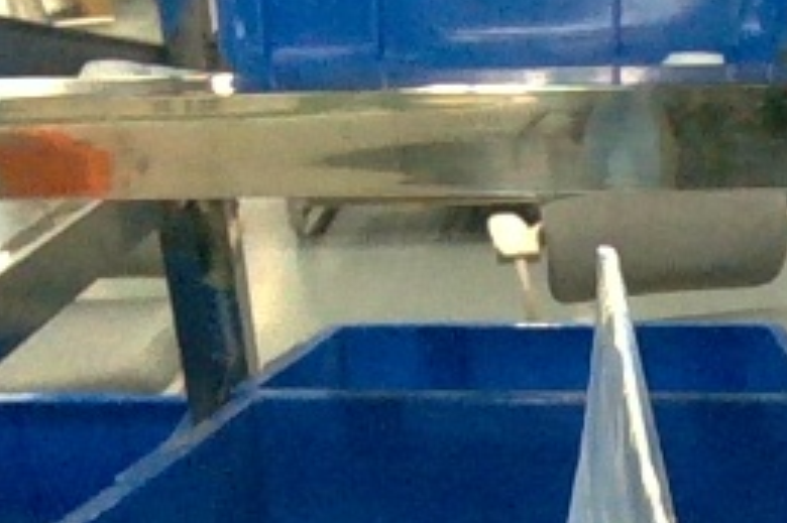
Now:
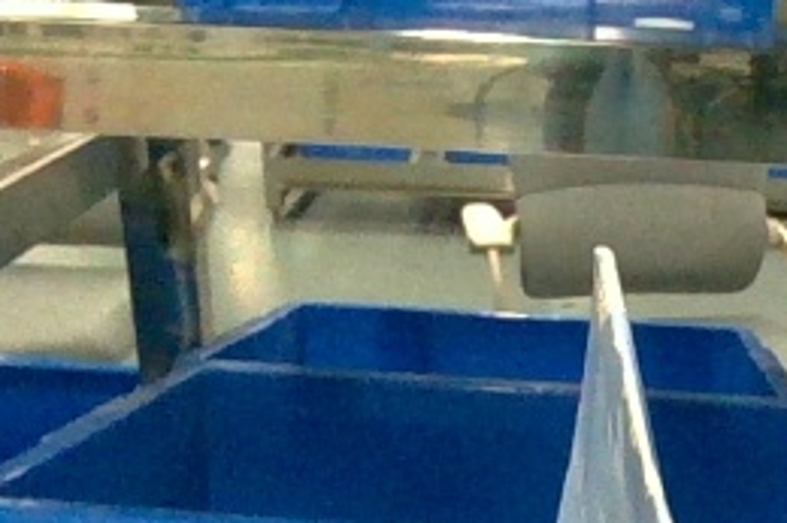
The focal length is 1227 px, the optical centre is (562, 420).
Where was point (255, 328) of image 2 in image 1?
[300, 353]
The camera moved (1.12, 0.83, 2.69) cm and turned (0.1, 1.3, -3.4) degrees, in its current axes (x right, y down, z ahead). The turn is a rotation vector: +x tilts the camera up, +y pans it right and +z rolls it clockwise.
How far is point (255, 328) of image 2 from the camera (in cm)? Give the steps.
Same point in image 1: (300, 353)
Lens distortion: small
Corrected for the turn = (300, 353) rotated by (-0.1, -1.3, 3.4) degrees = (275, 338)
Parallax in x = 275 - 255 = 20 px
Pixels from centre = 275 - 562 = -287 px
Depth = (focal length * move right - pixels from centre * move ahead) / parallax = (1227 * 1.12 - (-287) * 2.69) / 20 = (1374.24 - (-772.03)) / 20 = 2146.27 / 20 = 107.3 cm
